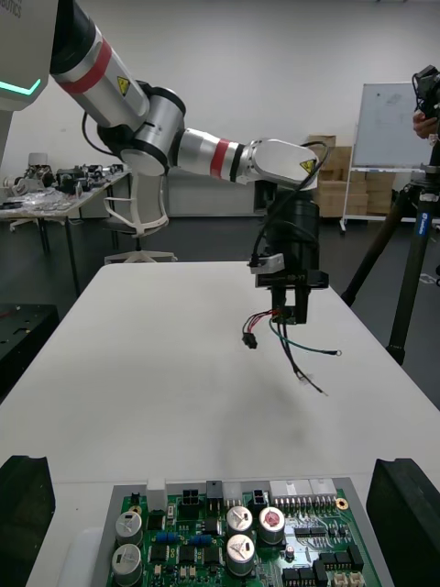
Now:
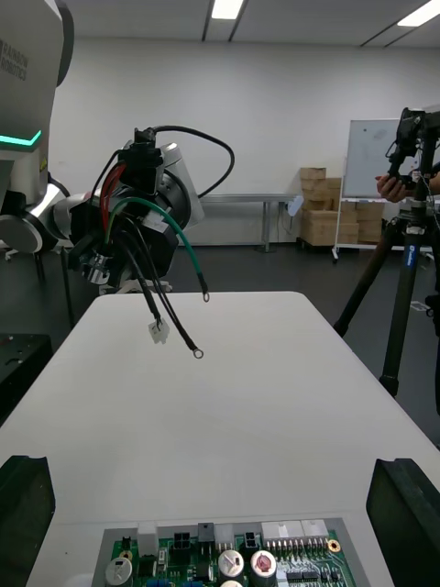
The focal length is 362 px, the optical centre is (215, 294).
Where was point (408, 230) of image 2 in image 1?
[421, 197]
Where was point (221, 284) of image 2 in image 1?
[227, 256]
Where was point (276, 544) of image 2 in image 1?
[284, 501]
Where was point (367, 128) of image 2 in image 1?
[380, 93]
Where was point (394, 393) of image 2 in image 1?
[401, 362]
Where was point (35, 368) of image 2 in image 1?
[42, 337]
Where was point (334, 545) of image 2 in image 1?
[341, 503]
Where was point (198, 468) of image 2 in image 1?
[205, 431]
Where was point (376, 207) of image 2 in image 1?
[386, 177]
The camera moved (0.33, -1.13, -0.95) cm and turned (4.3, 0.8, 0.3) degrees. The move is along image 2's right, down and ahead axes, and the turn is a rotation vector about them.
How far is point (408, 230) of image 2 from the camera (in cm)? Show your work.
Match in image 1: (421, 197)
Lens distortion: small
With the camera's turn undone = (421, 197) rotated by (-4.3, -0.8, -0.3) degrees = (411, 225)
Shift in y = 225 - 230 = -5 px, too small to triangulate
Depth ≈ 100.1 cm
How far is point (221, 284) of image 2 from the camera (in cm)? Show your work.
Match in image 1: (227, 256)
Lens distortion: small
With the camera's turn undone = (227, 256) rotated by (-4.3, -0.8, -0.3) degrees = (222, 283)
Shift in x = 222 - 221 = 1 px, too small to triangulate
Depth ≈ 373.9 cm
